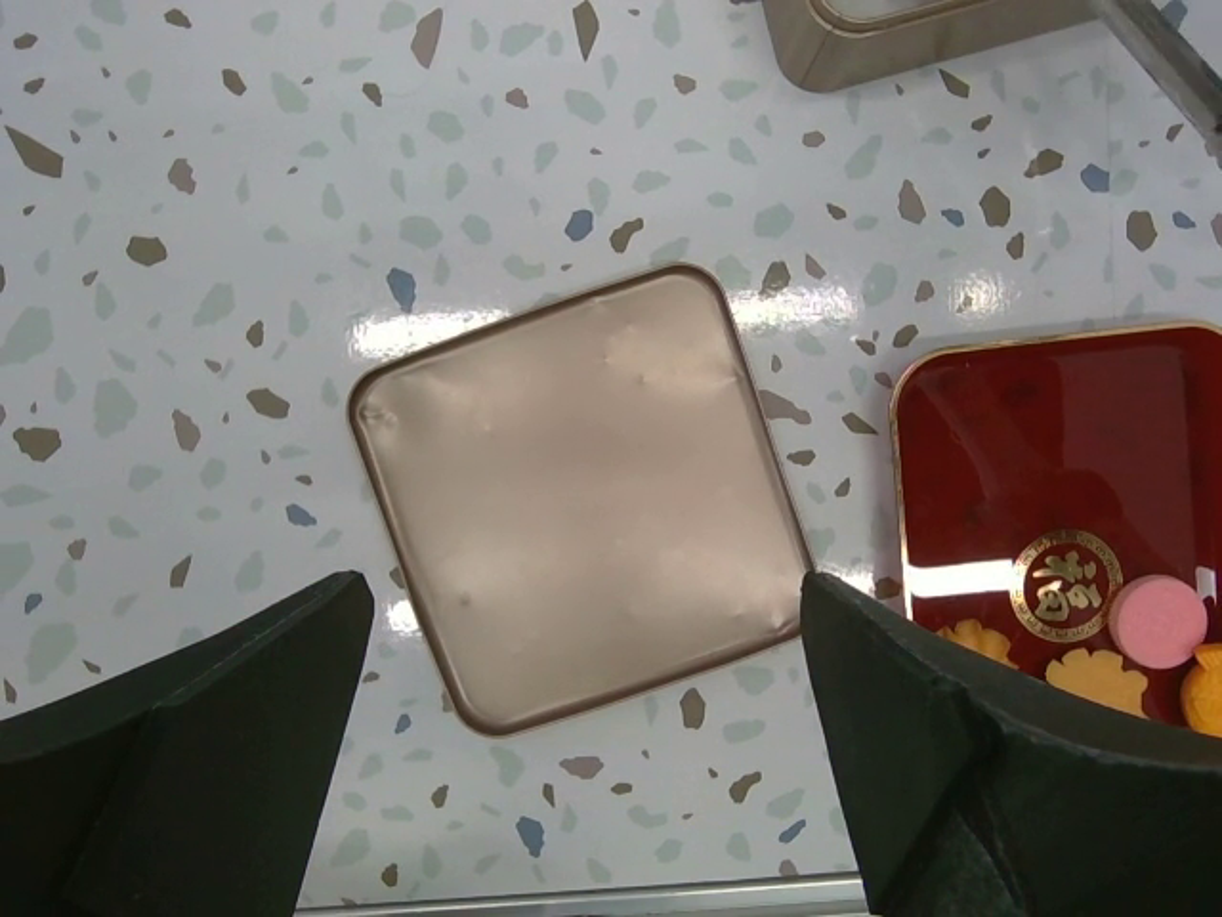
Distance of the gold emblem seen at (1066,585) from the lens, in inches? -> The gold emblem seen at (1066,585) sits about 14.1 inches away.
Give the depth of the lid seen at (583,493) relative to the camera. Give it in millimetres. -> Around 356 millimetres.
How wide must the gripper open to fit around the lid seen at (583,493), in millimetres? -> Something like 186 millimetres.
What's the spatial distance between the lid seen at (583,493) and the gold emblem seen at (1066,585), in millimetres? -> Roughly 238 millimetres in a straight line.
